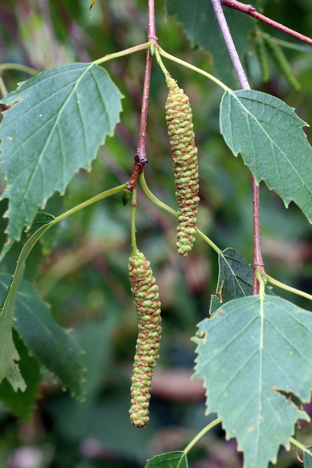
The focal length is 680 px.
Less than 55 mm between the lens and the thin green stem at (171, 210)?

nope

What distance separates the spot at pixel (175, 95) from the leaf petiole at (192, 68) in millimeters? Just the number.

5

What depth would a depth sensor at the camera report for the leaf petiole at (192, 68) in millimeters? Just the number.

110

